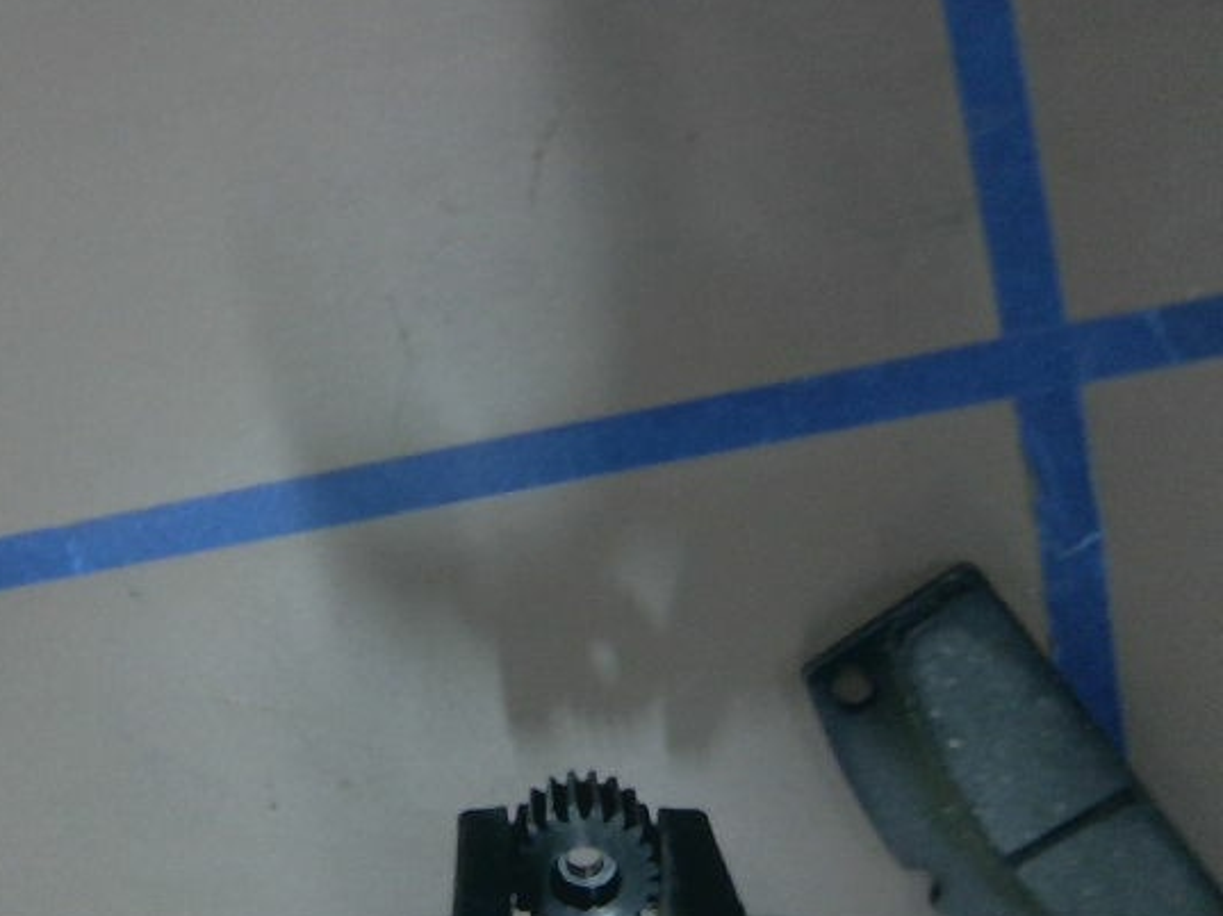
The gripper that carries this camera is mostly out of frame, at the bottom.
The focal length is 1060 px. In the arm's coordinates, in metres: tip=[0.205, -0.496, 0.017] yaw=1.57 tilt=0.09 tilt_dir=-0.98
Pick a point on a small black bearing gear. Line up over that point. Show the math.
Small black bearing gear: pixel (586, 876)
Spot straight below the gripper: (582, 875)
Gap right in the image ≈ 0.000 m
Gap up in the image ≈ 0.007 m
Image right, in the arm's axes = (cos(yaw), sin(yaw)) = (cos(1.57), sin(1.57)) = (0.001, 1.000)
Image up, in the arm's axes = (-sin(yaw), cos(yaw)) = (-1.000, 0.001)
Move = gap right × image right + gap up × image up = 0.000 × (0.001, 1.000) + 0.007 × (-1.000, 0.001) = (-0.007, 0.000) m
Target = tip + move = (0.205, -0.496) + (-0.007, 0.000) = (0.198, -0.496) m
Length of the move = √((-0.007)² + 0.000²) = 0.007 m
Lined up before the move (within 0.02 m)? 0.007 < 0.02, so yes
